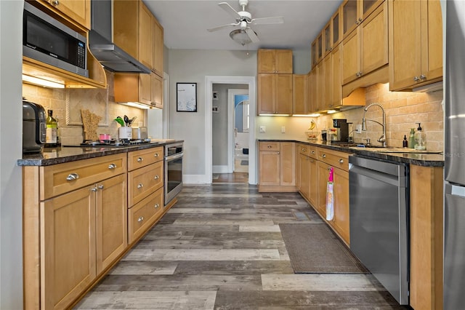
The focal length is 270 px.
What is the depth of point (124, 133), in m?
2.879
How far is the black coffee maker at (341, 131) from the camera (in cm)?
371.9
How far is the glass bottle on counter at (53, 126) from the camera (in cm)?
204.1
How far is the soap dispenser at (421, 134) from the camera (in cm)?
219.1
